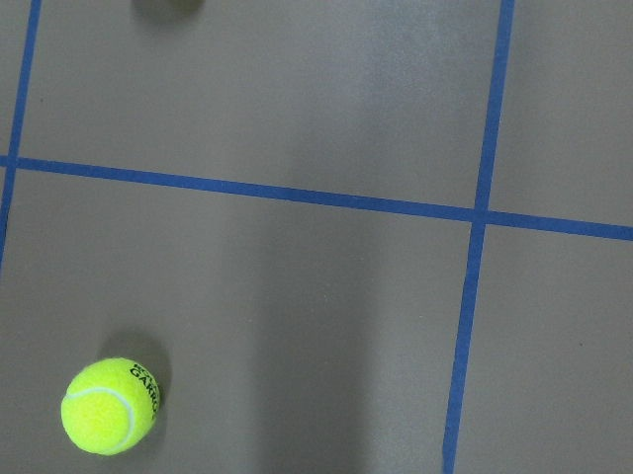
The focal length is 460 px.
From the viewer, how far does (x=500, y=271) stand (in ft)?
1.122

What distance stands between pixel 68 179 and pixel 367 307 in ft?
0.916

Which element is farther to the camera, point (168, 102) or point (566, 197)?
point (168, 102)

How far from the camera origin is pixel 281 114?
0.370 meters

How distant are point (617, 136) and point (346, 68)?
0.681ft

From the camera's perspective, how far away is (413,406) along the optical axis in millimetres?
348

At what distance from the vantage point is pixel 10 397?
0.399 metres

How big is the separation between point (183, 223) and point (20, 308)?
0.168 meters

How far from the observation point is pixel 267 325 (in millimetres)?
367

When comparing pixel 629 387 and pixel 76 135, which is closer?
pixel 629 387

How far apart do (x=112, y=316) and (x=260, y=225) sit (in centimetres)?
15.0

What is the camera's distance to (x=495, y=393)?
0.340 meters

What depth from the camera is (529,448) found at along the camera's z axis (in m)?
0.335

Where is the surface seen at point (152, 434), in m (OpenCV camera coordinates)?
(-0.136, 0.165, 0.378)

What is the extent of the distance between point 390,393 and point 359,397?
0.078 feet

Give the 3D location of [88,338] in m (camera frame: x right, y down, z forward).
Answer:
(-0.195, 0.088, 0.389)

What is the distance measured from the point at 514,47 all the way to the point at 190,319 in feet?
1.090

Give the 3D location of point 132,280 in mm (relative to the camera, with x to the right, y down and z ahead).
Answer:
(-156, 39, 385)

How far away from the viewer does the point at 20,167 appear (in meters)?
0.404

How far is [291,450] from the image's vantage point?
361mm
